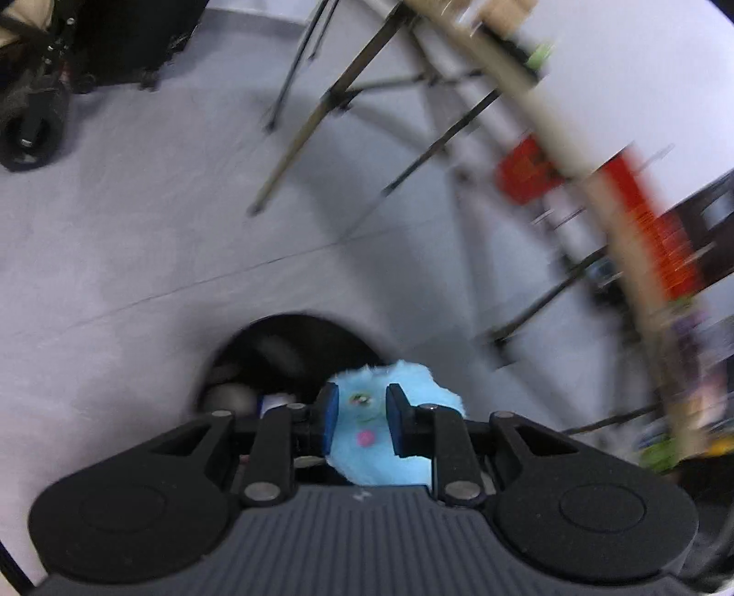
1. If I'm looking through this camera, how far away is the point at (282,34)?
It's about 101.1 cm away.
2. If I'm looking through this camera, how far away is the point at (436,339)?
It's about 79.7 cm away.
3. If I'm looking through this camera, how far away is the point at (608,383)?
It's about 146.7 cm away.
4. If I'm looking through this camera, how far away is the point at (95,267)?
It's about 42.7 cm away.
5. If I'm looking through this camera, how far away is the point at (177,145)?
It's about 59.3 cm away.
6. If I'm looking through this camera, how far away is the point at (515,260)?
It's about 122.6 cm away.
